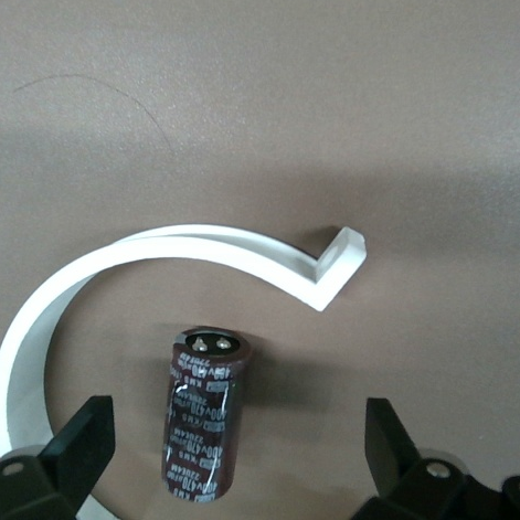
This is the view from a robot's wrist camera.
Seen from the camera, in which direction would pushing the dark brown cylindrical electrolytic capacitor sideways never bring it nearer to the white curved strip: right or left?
Left
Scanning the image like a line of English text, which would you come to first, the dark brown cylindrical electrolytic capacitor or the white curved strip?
The dark brown cylindrical electrolytic capacitor
